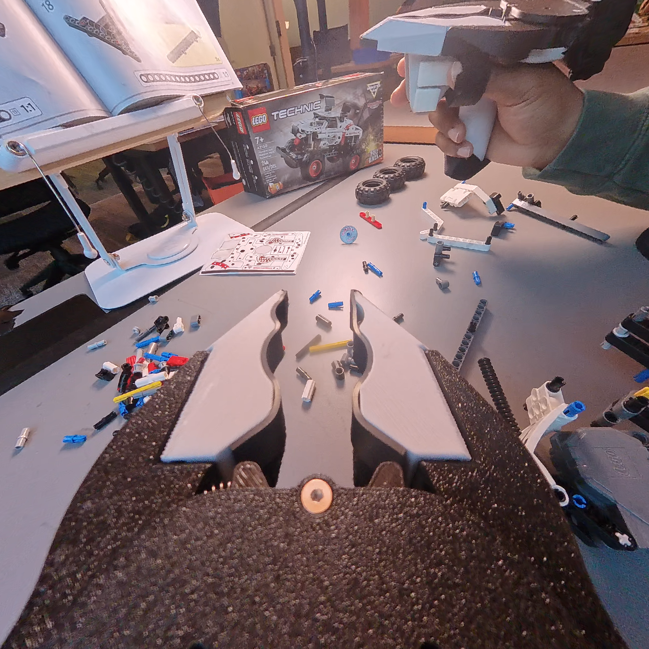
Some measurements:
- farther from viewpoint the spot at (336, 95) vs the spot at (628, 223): spot at (336, 95)
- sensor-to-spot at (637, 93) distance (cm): 23.2
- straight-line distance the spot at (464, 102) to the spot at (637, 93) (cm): 15.1
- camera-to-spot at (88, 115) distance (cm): 25.5
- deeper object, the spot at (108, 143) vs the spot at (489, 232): spot at (489, 232)
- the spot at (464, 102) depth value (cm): 22.4
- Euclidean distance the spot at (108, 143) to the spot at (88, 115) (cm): 2.6
